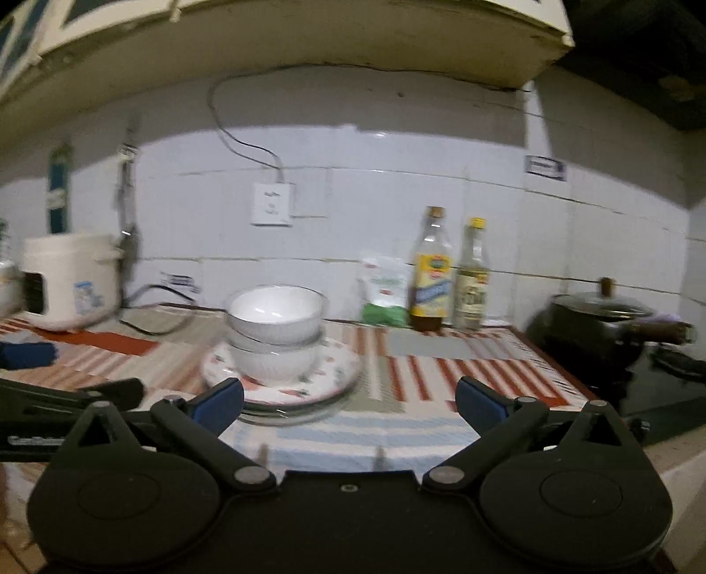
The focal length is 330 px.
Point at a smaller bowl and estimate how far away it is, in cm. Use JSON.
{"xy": [276, 365], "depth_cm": 36.0}
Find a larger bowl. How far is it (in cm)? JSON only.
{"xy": [268, 313], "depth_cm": 42.1}
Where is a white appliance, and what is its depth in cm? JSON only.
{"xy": [69, 280], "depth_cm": 50.2}
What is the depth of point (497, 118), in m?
0.622
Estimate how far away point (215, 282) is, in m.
0.746
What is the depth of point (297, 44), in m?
0.501
